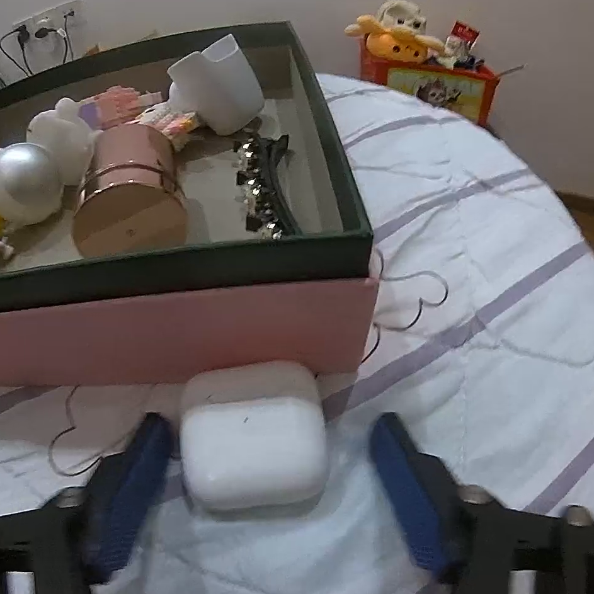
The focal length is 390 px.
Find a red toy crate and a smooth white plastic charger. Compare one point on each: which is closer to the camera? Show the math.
Red toy crate: at (463, 91), depth ≈ 73.5 cm
Smooth white plastic charger: at (252, 424), depth ≈ 10.4 cm
Comparison: 10.4 < 73.5
Closer to the camera: smooth white plastic charger
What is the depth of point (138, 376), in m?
0.124
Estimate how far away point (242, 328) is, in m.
0.104
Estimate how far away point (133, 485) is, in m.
0.085
